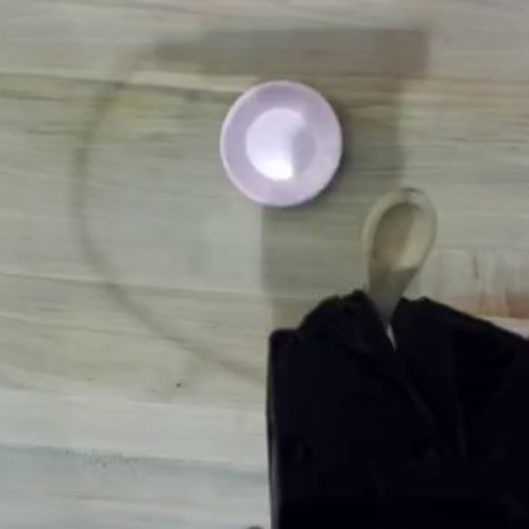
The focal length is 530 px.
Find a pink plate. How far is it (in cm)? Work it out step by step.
Location: (282, 137)
Endpoints: (281, 81), (281, 206)
Apparent size = 206 - 81 = 125 px
Real size ≈ 7.9 cm
Distance = focal length · real size / apparent size = 530 · 7.9 / 125 = 33.5 cm
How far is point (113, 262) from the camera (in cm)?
38.2
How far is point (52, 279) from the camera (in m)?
0.39
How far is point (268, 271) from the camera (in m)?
0.38
